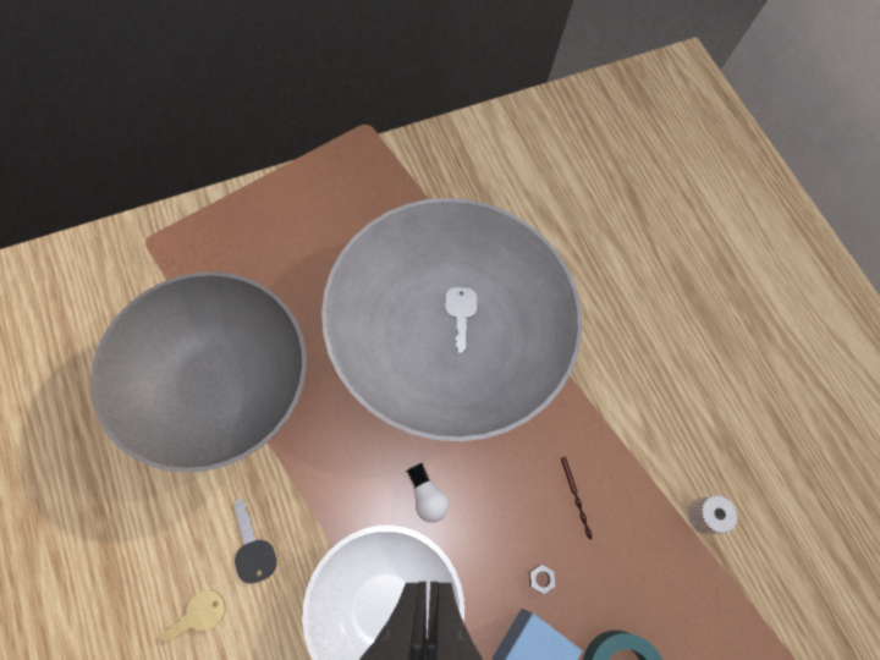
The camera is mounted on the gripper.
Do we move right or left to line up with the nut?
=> Right.
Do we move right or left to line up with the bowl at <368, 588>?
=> Left.
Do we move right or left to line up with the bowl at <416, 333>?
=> Left.
